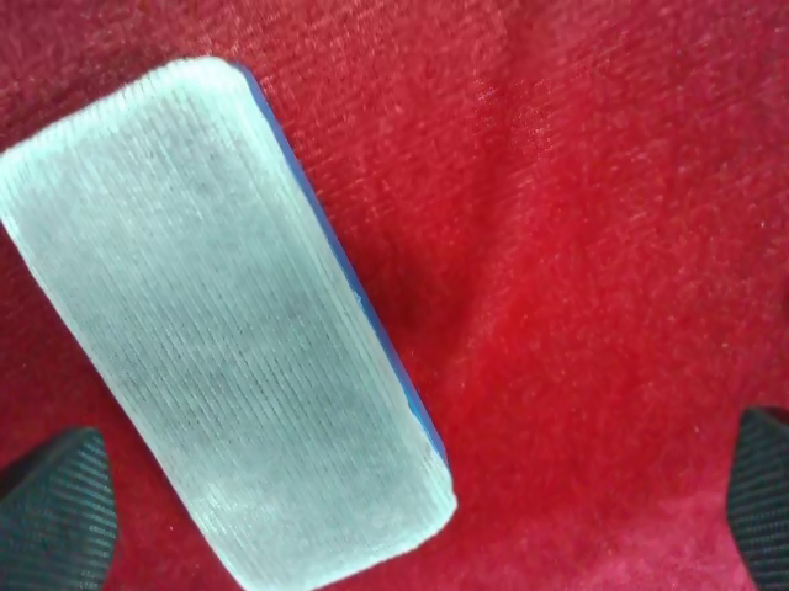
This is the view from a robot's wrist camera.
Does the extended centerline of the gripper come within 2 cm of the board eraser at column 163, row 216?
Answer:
nope
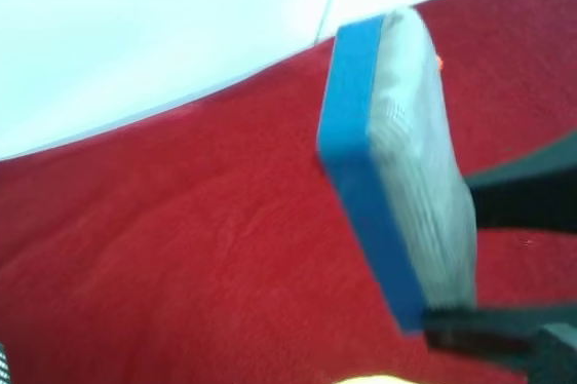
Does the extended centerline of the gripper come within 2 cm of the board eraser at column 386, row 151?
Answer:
nope
